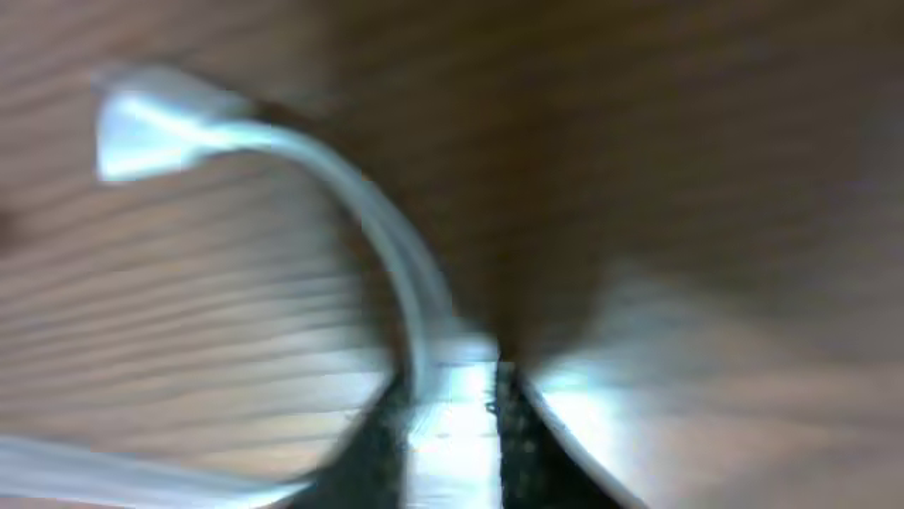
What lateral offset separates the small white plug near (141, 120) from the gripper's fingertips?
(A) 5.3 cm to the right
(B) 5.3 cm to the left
(B) 5.3 cm to the left
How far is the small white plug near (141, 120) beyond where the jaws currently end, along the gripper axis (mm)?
8 mm
